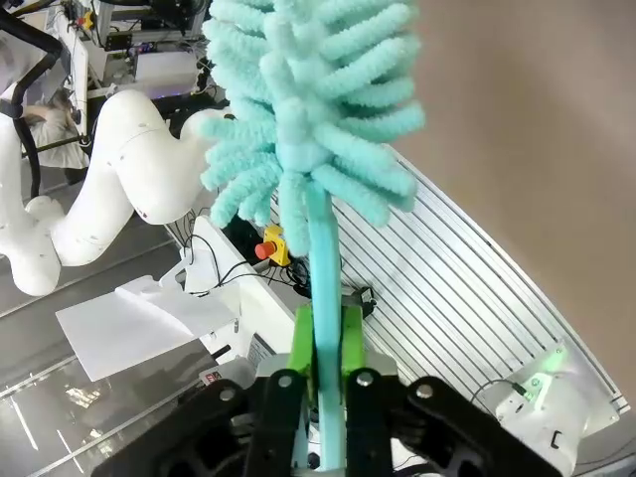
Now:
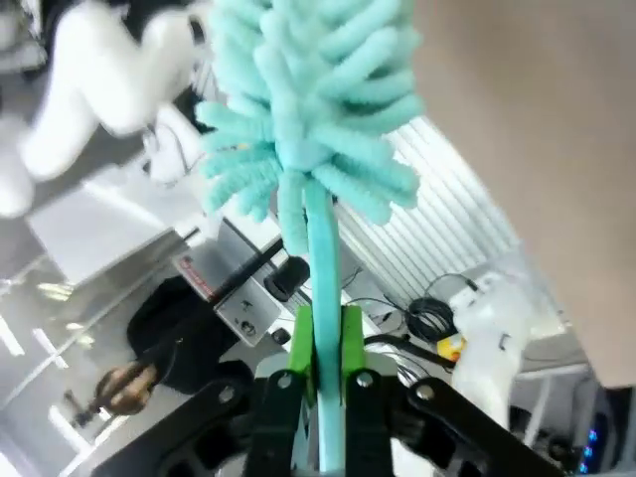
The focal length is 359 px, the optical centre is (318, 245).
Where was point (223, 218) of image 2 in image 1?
[254, 334]
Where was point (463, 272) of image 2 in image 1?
[508, 377]
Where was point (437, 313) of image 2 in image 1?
hidden
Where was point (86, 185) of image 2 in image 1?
[119, 289]
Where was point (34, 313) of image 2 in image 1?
[54, 414]
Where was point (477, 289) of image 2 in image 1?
[524, 392]
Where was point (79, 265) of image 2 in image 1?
[101, 361]
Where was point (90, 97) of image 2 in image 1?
[126, 186]
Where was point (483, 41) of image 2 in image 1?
[507, 116]
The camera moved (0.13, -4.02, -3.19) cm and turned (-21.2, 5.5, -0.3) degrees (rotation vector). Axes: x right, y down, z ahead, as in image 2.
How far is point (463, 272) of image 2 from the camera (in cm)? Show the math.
In image 1: (508, 377)
Lens distortion: too large to triangulate
Depth by eye ≈ 73.2 cm
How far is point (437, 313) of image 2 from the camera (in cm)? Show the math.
In image 1: hidden, so can't triangulate
Depth by eye ≈ 83.4 cm
